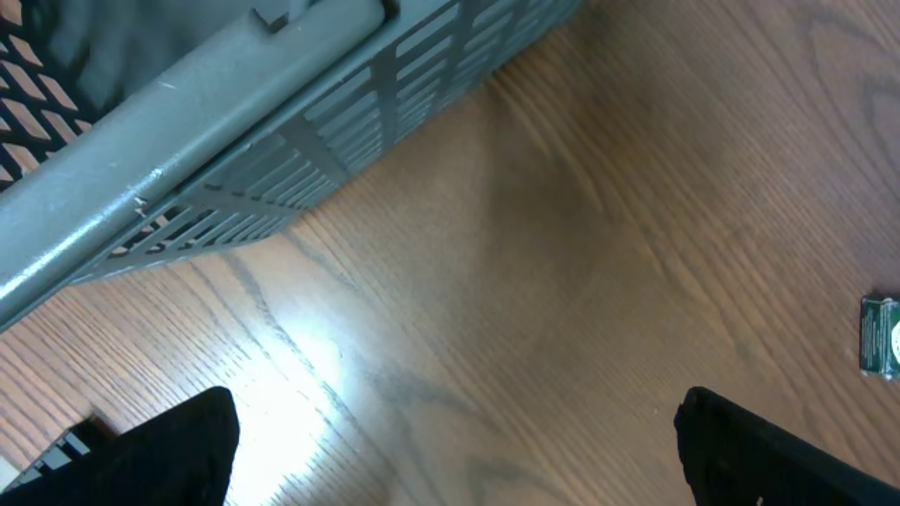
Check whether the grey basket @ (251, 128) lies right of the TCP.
No
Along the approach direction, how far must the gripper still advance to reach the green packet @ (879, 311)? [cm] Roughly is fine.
Around 24 centimetres
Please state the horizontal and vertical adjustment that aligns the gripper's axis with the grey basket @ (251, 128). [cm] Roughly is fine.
Left 5 centimetres, then up 5 centimetres
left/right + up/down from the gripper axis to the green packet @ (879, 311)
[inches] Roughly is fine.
Right 14 inches, then down 5 inches
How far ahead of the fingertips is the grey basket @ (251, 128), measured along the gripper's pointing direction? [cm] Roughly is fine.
Around 6 centimetres
